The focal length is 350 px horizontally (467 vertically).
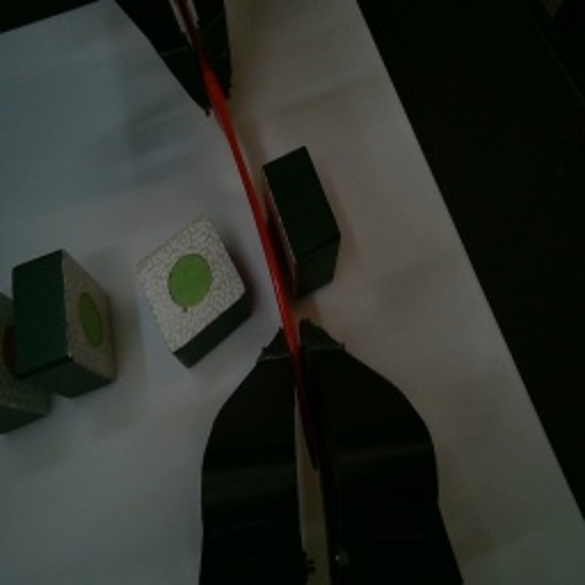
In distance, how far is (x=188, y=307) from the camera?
0.438ft

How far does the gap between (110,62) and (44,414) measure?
13.8cm

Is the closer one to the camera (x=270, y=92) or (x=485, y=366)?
(x=485, y=366)

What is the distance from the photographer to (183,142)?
6.87 inches

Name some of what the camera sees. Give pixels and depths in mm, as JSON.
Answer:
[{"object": "dark sushi block", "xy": [293, 218], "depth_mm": 129}]

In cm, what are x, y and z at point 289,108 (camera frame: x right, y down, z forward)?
(-0.3, -7.0, 17.7)

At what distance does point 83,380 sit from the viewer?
13.5cm

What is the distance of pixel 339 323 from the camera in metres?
0.150

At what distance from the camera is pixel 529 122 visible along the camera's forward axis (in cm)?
17.1

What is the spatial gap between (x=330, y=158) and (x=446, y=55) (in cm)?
7.8

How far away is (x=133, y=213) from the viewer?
166 millimetres

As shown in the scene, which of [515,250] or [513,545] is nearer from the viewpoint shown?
[513,545]

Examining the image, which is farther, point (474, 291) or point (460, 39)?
point (460, 39)

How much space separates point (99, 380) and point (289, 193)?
94mm

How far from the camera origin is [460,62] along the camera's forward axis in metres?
0.181

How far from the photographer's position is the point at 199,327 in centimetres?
13.2

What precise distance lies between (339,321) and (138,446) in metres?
0.090

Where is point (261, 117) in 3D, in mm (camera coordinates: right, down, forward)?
(-16, -66, 176)
